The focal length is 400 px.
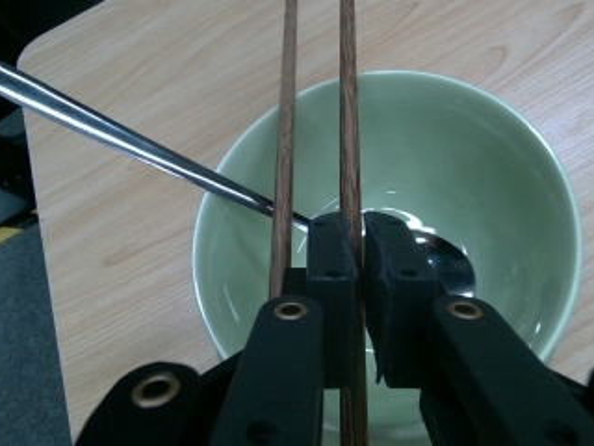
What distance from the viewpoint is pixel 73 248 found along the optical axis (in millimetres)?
245

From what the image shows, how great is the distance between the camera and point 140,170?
0.838ft

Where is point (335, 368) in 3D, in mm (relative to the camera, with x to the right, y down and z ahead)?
(8, 29, 80)

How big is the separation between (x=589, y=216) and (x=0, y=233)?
1.393 metres

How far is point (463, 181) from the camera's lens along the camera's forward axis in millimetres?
160

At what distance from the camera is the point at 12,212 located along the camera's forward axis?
1156 mm

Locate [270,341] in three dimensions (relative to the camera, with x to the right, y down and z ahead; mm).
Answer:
(-4, 19, 64)

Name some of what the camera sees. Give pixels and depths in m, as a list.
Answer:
- bowl (494, 168): 0.142 m
- metal spoon (134, 144): 0.137 m

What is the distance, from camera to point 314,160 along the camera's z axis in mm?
172

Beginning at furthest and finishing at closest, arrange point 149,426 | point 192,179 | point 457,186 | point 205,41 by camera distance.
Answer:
point 205,41 > point 457,186 > point 192,179 > point 149,426

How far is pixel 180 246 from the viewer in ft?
0.738

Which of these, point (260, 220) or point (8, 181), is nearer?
point (260, 220)

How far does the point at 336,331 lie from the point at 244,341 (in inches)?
2.49

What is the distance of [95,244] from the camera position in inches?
9.50

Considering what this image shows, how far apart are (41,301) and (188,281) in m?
1.020

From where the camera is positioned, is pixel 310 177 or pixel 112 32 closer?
pixel 310 177

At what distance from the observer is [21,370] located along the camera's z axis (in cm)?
97.2

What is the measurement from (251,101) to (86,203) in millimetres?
121
